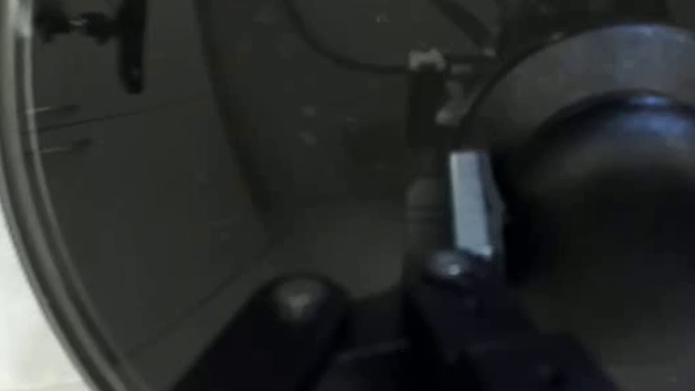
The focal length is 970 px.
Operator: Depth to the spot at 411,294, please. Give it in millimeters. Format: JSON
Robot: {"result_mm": 125}
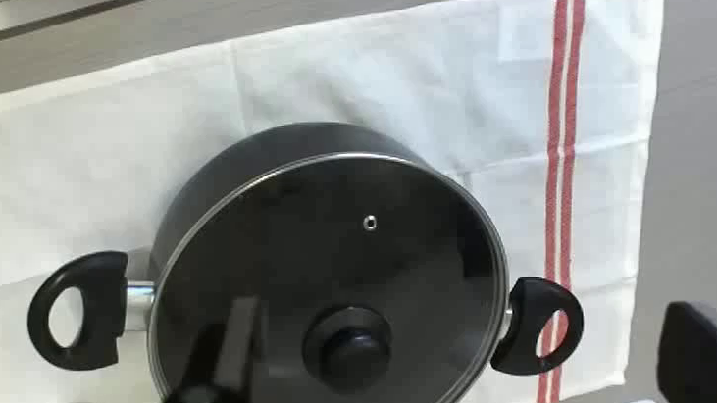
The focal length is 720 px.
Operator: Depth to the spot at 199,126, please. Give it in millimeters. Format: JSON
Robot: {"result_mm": 521}
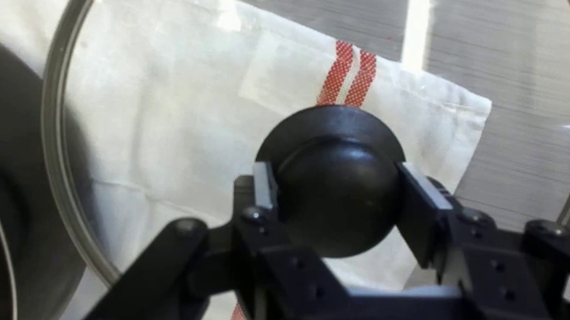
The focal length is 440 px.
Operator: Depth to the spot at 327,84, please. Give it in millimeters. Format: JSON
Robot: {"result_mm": 269}
